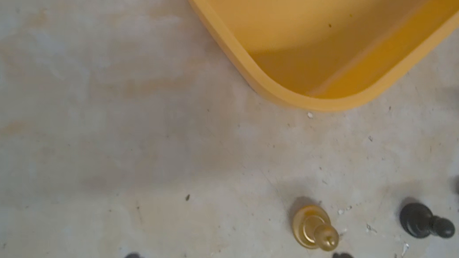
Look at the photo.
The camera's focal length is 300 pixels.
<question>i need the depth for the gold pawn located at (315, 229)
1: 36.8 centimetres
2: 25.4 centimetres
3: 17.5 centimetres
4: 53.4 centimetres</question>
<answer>3: 17.5 centimetres</answer>
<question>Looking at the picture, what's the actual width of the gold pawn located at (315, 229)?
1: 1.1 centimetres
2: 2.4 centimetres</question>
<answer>2: 2.4 centimetres</answer>
